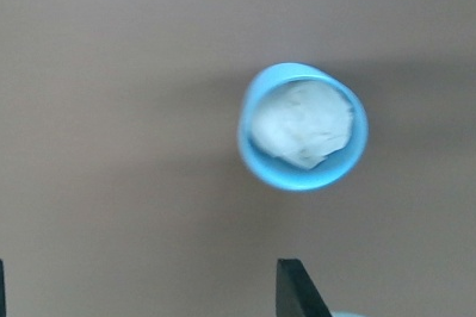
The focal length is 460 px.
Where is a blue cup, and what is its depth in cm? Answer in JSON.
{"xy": [269, 169], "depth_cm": 31.2}
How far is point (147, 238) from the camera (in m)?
0.44
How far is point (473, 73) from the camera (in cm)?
37.1
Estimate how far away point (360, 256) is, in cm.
42.3
